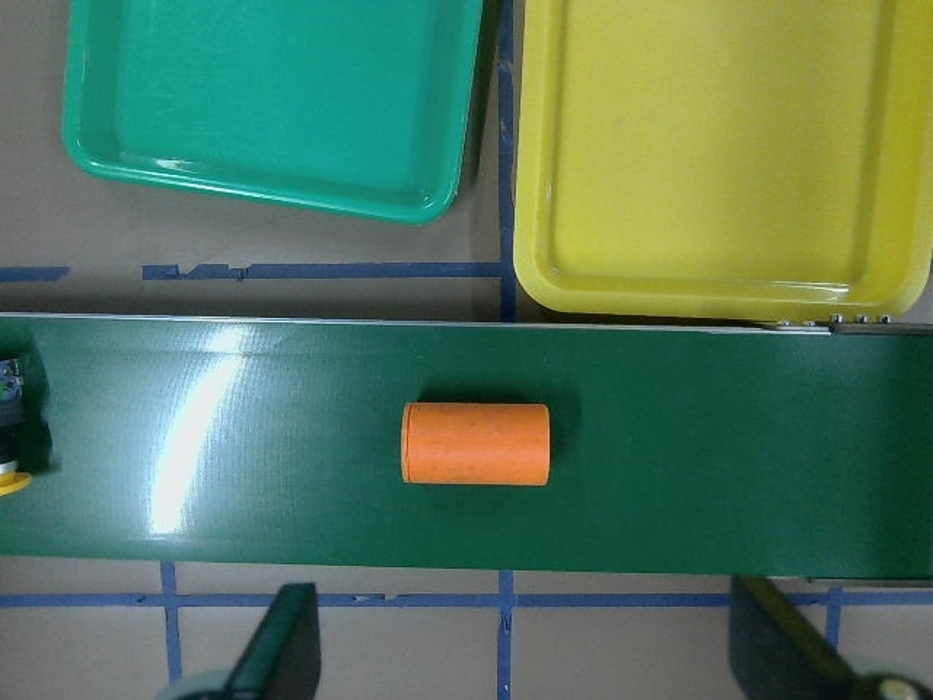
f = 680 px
- the orange cylinder depth: 368 millimetres
- the orange cylinder tip-to-tip length: 80 millimetres
- width (the orange cylinder): 43 millimetres
